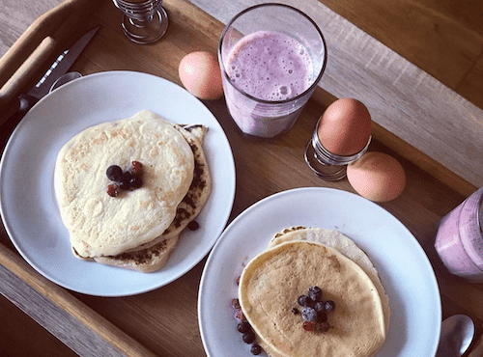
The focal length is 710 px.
More than 3 centimeters wide: is that true of the metal egg cup near (328,159)? (Y/N) -> Y
For this image, determine the depth of the round pancake near (129,206). No need to be exact. Tell me briefly. -> 61 centimeters from the camera.
Set the gripper width for the round pancake near (129,206): how wide is it? No need to be exact. Tell me briefly. -> Approximately 14 centimeters.
